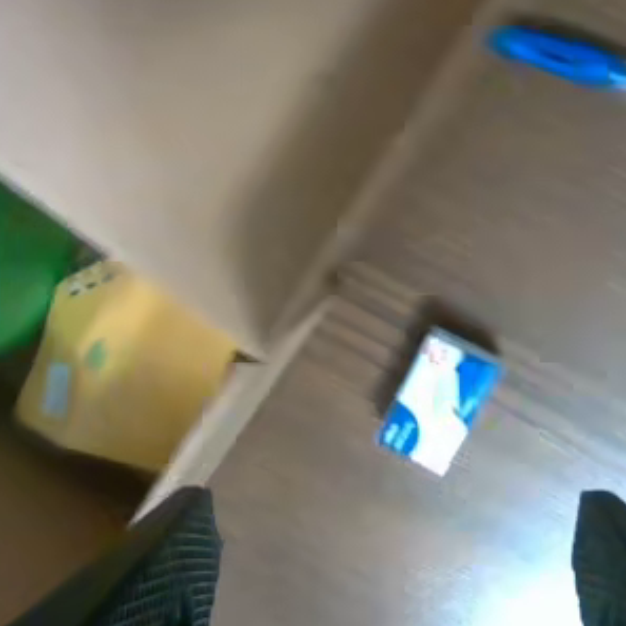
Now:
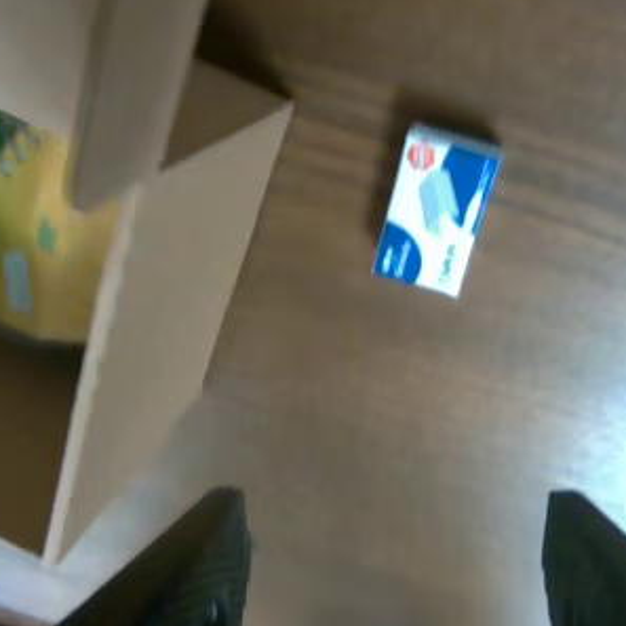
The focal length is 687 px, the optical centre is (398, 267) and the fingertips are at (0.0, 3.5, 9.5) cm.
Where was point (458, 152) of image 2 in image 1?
[469, 357]
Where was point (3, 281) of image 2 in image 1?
[42, 388]
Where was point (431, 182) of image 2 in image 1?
[442, 377]
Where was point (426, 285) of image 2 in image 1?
[418, 460]
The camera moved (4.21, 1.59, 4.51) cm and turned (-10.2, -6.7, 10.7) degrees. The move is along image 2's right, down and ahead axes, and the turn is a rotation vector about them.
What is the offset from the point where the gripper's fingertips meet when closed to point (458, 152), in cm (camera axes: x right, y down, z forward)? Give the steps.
Match in image 1: (469, 357)
Lens distortion: small
With the camera's turn undone = (469, 357) rotated by (10.2, 6.7, -10.7) degrees = (555, 213)
Shift in x = 555 − 458 = 97 px
Pixels from centre = 555 − 398 = 157 px
Depth = (focal length × move right − pixels from centre × move ahead) ÷ shift = (687 × 4.21 − 157 × 4.51) ÷ 97 = (2892.27 − 708.07) ÷ 97 = 2184.2 ÷ 97 = 22.5 cm
Right of the camera = (x − centre x) × depth ÷ focal length = (458 − 398) × 22.5 ÷ 687 = 2.0 cm
Down from the camera = (y − centre y) × depth ÷ focal length = (152 − 267) × 22.5 ÷ 687 = -3.8 cm
Offset = (right, down, depth) − fingertips = (2.0, -3.8, 22.5) − (0.0, 3.5, 9.5) = (2.0, -7.3, 13.0) cm
Between the fingers? no
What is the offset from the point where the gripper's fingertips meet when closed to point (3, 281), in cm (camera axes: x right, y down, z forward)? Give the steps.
Match in image 1: (42, 388)
Lens distortion: small
With the camera's turn undone = (42, 388) rotated by (10.2, 6.7, -10.7) degrees = (160, 314)
Shift in x = 160 − 3 = 157 px
Pixels from centre = 160 − 398 = -238 px
Depth = (focal length × move right − pixels from centre × move ahead) ÷ shift = (687 × 4.21 − (-238) × 4.51) ÷ 157 = (2892.27 − (-1073.38)) ÷ 157 = 3965.65 ÷ 157 = 25.3 cm
Right of the camera ≈ -14.8 cm
Down from the camera ≈ 0.5 cm
Offset = (right, down, depth) − fingertips = (-14.8, 0.5, 25.3) − (0.0, 3.5, 9.5) = (-14.8, -3.0, 15.8) cm
Between the fingers? no
